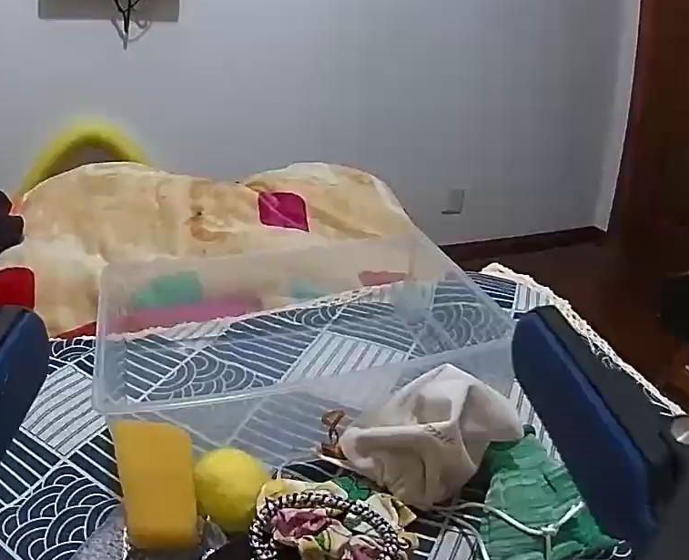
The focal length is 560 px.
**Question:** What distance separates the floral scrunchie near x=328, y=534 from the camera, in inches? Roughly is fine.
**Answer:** 10 in

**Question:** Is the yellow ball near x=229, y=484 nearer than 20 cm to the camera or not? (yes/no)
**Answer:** no

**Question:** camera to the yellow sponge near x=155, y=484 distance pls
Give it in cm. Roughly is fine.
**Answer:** 24 cm

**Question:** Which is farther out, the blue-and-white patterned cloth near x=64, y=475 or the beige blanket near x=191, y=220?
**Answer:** the beige blanket

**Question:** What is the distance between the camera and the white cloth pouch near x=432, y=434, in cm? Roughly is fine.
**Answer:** 27 cm

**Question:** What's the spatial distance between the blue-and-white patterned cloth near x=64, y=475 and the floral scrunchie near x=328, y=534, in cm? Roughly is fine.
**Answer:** 18 cm

